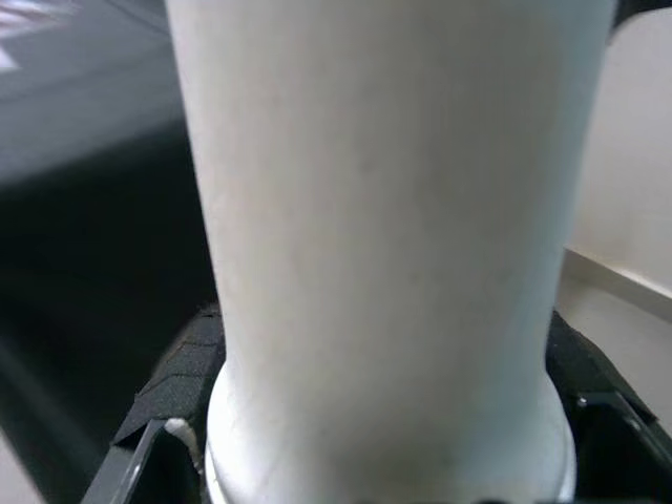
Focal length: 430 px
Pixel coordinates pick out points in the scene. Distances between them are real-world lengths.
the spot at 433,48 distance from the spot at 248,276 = 3.6 cm.
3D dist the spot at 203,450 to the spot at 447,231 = 4.8 cm.
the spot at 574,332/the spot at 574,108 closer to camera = The spot at 574,108.
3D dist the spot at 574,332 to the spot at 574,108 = 4.0 cm.
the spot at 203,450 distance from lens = 6.5 cm.
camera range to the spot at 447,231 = 5.2 cm.
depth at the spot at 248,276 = 5.9 cm.
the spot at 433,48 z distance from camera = 4.6 cm.
